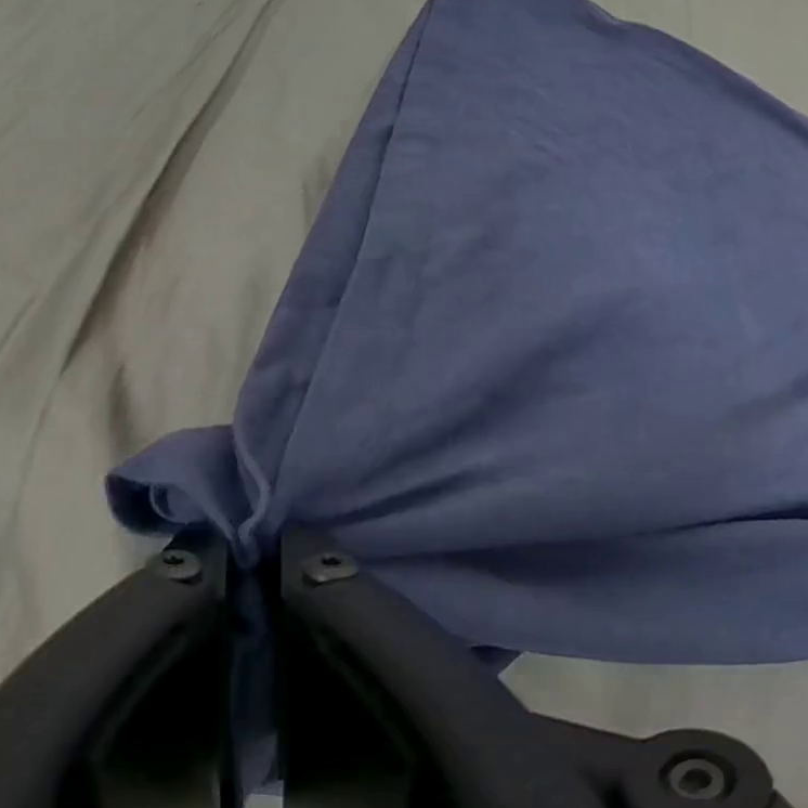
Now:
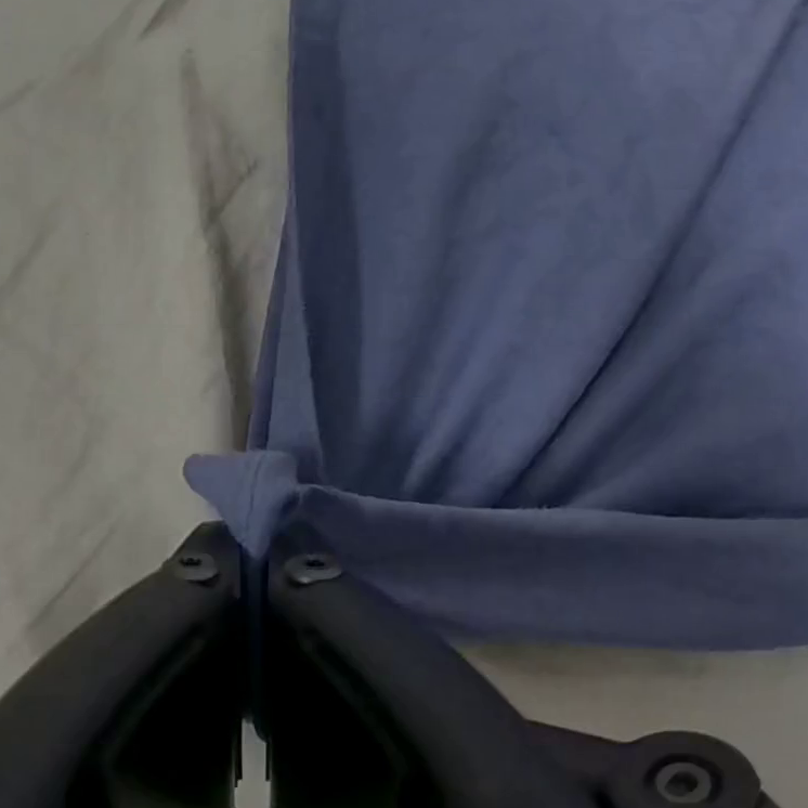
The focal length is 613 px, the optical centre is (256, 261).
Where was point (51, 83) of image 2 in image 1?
out of view
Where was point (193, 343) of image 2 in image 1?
hidden
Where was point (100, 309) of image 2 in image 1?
hidden
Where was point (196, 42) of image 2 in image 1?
[129, 352]
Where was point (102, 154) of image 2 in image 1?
[36, 509]
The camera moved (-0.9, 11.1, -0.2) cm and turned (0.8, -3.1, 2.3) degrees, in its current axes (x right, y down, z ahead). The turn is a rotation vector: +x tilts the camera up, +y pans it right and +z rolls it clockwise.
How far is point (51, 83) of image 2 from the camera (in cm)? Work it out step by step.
In image 1: out of view, so can't triangulate
Estimated depth ≈ 19.2 cm
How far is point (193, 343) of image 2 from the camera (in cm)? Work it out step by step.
In image 1: hidden, so can't triangulate
Estimated depth ≈ 13.8 cm
